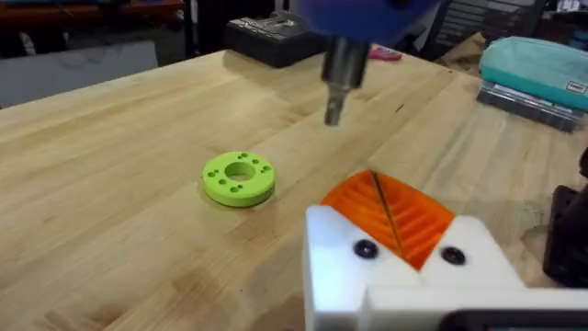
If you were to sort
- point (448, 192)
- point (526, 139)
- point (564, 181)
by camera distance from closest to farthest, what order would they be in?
point (448, 192) < point (564, 181) < point (526, 139)

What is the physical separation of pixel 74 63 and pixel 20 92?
218mm

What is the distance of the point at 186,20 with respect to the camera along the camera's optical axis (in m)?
2.767

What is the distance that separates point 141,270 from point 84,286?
0.153 feet

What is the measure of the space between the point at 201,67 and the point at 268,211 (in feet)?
1.405

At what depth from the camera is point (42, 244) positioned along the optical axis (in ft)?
1.058

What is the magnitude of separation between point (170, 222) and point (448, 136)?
48.2 cm

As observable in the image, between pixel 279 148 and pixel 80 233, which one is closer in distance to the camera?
pixel 80 233

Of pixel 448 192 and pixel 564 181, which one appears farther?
pixel 564 181

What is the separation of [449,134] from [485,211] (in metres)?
0.195

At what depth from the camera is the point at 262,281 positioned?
0.320m

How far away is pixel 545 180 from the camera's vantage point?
1.693ft

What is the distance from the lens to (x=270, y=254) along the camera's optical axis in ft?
1.136

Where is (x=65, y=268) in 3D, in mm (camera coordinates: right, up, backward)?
(-207, -91, -306)

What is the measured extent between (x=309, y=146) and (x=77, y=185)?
0.306 m

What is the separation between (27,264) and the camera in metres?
0.304

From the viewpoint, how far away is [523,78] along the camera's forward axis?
2.257 ft

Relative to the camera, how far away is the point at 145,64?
1.545 metres

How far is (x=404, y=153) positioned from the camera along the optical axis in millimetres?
530

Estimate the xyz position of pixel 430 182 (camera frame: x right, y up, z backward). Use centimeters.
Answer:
(19.9, -2.0, -47.9)

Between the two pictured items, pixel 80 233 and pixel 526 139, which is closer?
pixel 80 233

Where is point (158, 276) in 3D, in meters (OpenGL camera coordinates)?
(-0.123, -0.100, -0.311)

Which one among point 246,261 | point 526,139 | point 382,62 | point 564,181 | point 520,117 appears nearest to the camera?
point 246,261
